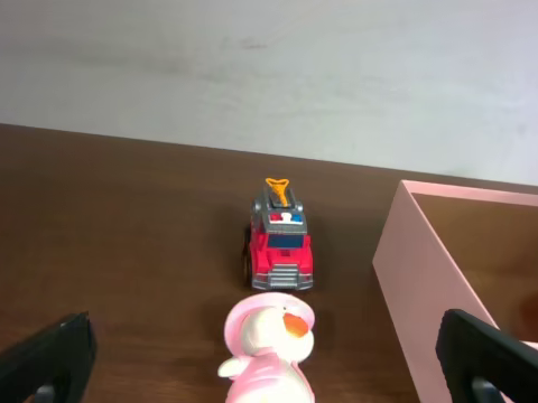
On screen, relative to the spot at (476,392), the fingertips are higher.
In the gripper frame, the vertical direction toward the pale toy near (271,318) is down.
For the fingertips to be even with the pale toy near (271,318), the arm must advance 0.120 metres.
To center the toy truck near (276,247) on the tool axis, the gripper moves 0.007 metres to the right and 0.103 metres down.
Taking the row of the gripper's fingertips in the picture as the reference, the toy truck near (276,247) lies above it.
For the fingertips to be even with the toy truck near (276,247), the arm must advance 0.198 metres.
